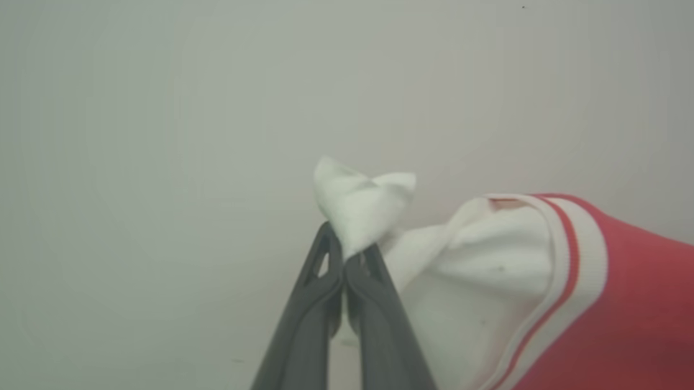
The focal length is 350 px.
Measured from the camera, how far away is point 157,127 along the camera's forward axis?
22.9 cm

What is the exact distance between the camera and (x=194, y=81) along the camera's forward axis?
0.23 meters

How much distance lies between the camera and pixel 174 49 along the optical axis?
0.726 feet

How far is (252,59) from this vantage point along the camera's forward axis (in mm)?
229

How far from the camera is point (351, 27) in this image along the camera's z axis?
0.770 ft

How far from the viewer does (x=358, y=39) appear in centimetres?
23.7
